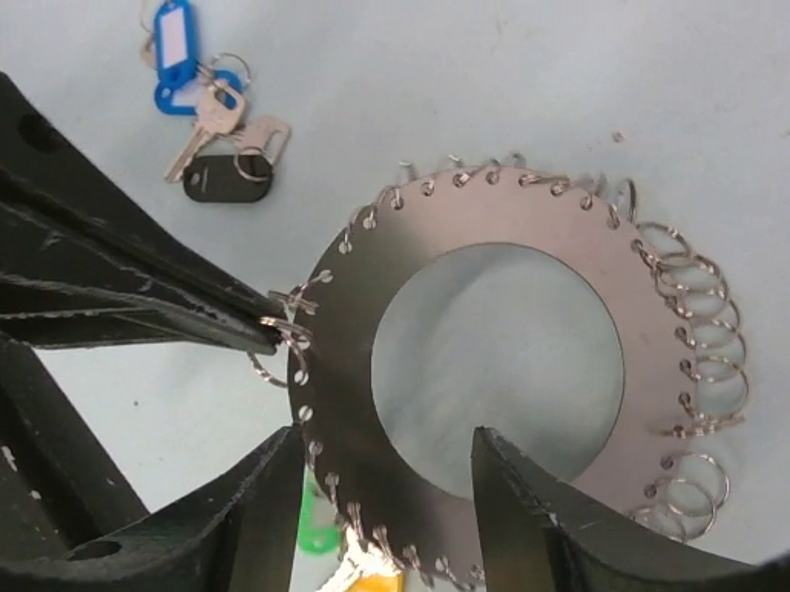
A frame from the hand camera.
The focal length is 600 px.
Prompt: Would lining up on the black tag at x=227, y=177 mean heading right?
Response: no

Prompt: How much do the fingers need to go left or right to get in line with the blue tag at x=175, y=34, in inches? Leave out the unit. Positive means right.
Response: -4.1

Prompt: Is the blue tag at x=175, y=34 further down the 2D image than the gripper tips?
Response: no

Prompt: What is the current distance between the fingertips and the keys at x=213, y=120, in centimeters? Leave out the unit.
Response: 20.3

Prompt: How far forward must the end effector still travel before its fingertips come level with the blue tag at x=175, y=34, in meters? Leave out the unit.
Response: 0.228

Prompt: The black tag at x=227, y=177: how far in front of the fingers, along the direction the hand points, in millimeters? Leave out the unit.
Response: 158

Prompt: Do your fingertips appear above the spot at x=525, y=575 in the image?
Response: yes

